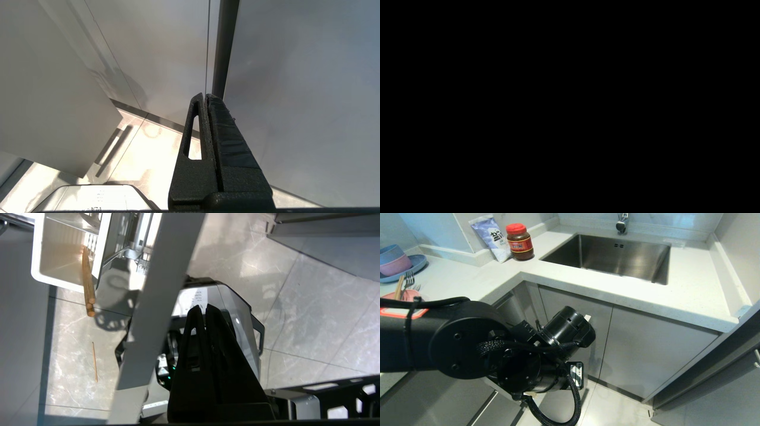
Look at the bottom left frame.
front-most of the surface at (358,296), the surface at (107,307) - The surface at (107,307).
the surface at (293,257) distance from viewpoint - 95.6 cm.
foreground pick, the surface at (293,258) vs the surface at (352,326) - The surface at (293,258).
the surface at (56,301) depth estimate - 80.9 cm.
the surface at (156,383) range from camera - 74.3 cm.
